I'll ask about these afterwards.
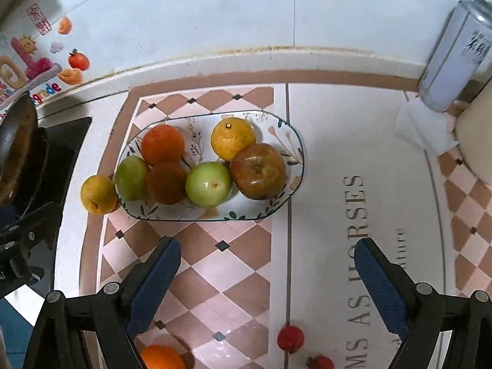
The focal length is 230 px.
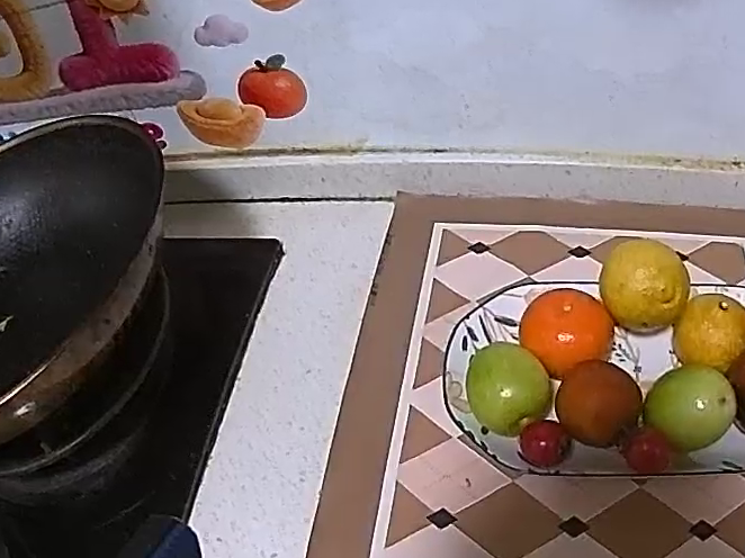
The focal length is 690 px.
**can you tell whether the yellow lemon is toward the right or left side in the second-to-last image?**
Left.

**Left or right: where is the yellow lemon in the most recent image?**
Right.

